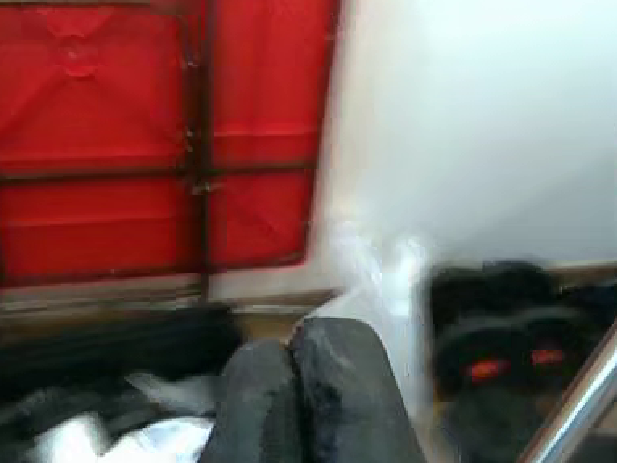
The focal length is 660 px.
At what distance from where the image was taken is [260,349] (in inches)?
3.67

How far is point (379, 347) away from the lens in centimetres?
9.2

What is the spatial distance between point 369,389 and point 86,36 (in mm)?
1026

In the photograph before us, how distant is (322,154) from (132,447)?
61.6 cm

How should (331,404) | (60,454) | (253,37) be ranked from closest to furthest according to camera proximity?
(331,404) → (60,454) → (253,37)

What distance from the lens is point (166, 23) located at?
101.4 cm

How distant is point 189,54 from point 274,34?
0.498ft

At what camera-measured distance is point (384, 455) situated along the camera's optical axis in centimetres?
7.1

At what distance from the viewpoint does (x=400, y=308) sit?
123.2 cm

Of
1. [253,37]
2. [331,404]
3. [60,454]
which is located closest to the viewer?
[331,404]

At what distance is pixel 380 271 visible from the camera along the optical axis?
50.08 inches

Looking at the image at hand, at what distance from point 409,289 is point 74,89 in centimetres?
69.1

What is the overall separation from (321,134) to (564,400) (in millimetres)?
892

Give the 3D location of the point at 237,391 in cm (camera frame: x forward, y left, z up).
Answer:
(8.5, 0.9, -2.1)

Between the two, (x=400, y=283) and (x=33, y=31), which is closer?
(x=33, y=31)

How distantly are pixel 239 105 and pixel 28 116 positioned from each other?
1.140 feet

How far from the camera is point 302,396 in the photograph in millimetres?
84

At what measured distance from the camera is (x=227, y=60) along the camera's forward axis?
1.087m

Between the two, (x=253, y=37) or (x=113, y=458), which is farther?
(x=253, y=37)

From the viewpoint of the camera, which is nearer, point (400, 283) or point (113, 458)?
point (113, 458)

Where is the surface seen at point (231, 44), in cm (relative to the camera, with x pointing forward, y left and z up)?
(107.4, 12.7, 30.5)

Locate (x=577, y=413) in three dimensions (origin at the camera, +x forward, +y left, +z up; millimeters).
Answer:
(355, -141, -96)

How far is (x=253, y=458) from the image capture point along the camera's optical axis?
0.235 feet
